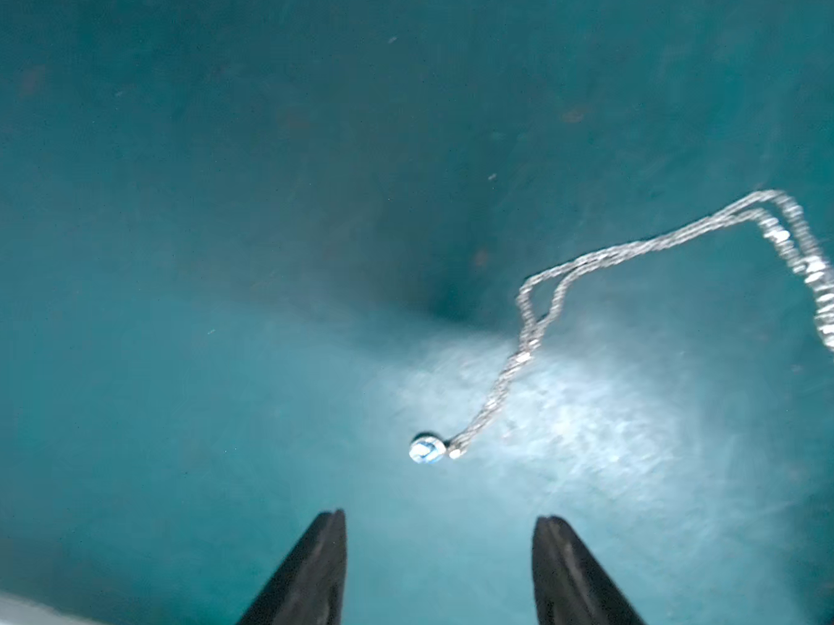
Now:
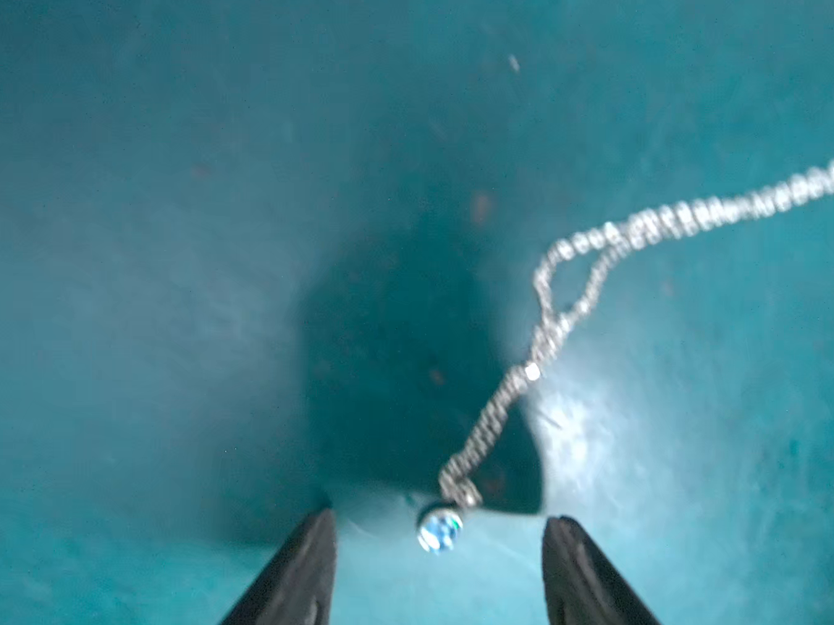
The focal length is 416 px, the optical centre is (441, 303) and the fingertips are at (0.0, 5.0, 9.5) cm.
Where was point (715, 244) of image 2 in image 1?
[639, 269]
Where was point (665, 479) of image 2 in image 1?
[633, 434]
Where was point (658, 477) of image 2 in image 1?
[628, 432]
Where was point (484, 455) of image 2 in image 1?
[489, 418]
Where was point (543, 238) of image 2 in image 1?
[521, 274]
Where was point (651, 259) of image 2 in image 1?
[595, 282]
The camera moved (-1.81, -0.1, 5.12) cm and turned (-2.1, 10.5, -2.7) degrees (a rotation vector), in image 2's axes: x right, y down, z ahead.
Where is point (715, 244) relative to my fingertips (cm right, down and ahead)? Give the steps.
Match in image 1: (639, 269)
Lens distortion: small
With the camera's turn undone = (639, 269) rotated by (2.1, -10.5, 2.7) degrees = (554, 263)
Parallax in x = 554 - 715 = -161 px
Pixels from centre = 554 - 441 = 113 px
Depth = (focal length × move right - pixels from centre × move ahead) / parallax = (416 × (-1.81) - 113 × 5.12) / (-161) = (-752.96 - 578.56) / (-161) = -1331.52 / (-161) = 8.3 cm
Right of the camera = (x - centre x) × depth / focal length = (715 - 441) × 8.3 / 416 = 5.5 cm
Down from the camera = (y - centre y) × depth / focal length = (244 - 303) × 8.3 / 416 = -1.2 cm
Offset = (right, down, depth) - fingertips = (5.5, -1.2, 8.3) - (0.0, 5.0, 9.5) = (5.5, -6.2, -1.2) cm
If I closed now, would that point be between the fingertips? no
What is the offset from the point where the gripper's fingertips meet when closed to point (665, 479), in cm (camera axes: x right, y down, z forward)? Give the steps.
Match in image 1: (633, 434)
Lens distortion: small
With the camera's turn undone = (633, 434) rotated by (2.1, -10.5, 2.7) degrees = (540, 416)
Parallax in x = 540 - 665 = -125 px
Pixels from centre = 540 - 441 = 99 px
Depth = (focal length × move right - pixels from centre × move ahead) / parallax = (416 × (-1.81) - 99 × 5.12) / (-125) = (-752.96 - 506.88) / (-125) = -1259.84 / (-125) = 10.1 cm
Right of the camera ≈ 5.4 cm
Down from the camera ≈ 4.0 cm
Offset = (right, down, depth) - fingertips = (5.4, 4.0, 10.1) - (0.0, 5.0, 9.5) = (5.4, -1.0, 0.6) cm
If I closed now, would that point be between the fingertips? no
